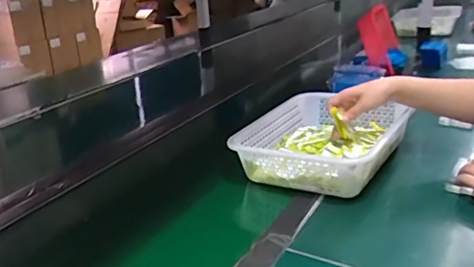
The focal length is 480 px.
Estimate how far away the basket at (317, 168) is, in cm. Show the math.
Edges: (237, 131), (389, 156)
True span ≈ 30.0 cm
Span in the image = √((389 − 237)² + (156 − 131)²) = 154 px
Depth = focal length × true span / span in the image = 480 × 30.0 / 154 = 93.5 cm
